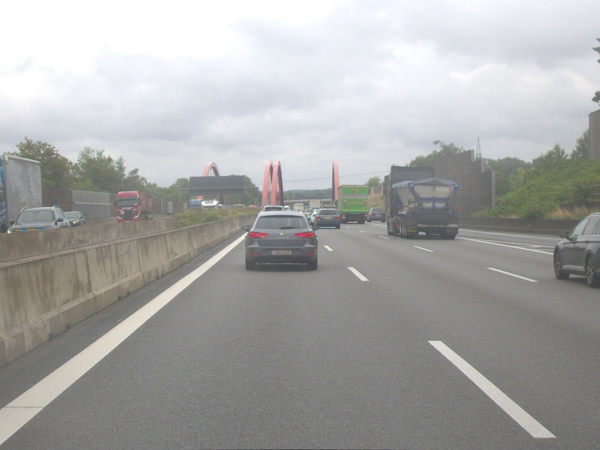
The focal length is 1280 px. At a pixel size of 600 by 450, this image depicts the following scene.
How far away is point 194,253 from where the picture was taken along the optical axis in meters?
33.4

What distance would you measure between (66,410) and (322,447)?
230cm

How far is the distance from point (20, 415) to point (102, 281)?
9.09 metres

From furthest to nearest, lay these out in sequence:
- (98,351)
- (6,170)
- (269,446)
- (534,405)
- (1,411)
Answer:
(6,170), (98,351), (534,405), (1,411), (269,446)

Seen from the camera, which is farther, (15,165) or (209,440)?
(15,165)

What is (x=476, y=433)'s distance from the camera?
857 centimetres

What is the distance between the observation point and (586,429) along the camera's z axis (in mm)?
8894

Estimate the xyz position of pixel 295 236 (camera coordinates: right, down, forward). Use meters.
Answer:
(-0.10, 0.26, 28.45)

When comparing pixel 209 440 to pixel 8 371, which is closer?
pixel 209 440

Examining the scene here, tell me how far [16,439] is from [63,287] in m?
6.90

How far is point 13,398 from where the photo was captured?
9983 millimetres

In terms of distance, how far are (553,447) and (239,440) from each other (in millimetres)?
1984

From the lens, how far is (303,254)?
1108 inches

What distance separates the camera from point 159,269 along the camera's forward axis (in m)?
24.8

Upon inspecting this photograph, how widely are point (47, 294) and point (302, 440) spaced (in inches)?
258

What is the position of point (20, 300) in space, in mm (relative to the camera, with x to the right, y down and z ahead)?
(-2771, 739, 12702)

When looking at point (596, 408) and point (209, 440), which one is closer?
point (209, 440)

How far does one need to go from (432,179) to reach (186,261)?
30883mm

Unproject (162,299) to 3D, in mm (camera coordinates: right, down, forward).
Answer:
(-2161, 1174, 20261)

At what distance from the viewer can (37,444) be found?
8077mm

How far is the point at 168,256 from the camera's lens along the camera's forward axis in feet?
89.6

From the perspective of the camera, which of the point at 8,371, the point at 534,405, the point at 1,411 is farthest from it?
the point at 8,371

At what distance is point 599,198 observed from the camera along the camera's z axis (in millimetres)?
74282
